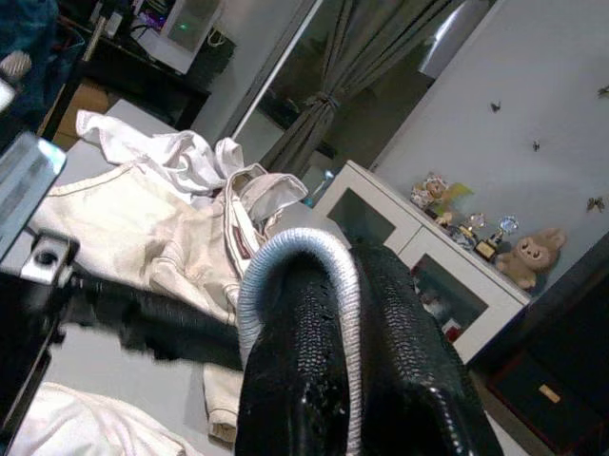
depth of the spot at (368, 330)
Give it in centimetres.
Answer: Depth: 7 cm.
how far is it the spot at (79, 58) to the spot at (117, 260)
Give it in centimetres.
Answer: Looks like 80 cm.
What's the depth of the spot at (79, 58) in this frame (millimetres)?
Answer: About 968 mm from the camera.
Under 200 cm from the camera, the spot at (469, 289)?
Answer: Yep.
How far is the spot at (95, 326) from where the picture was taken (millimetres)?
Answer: 138 mm or so.
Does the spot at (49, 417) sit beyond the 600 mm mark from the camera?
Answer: Nope.
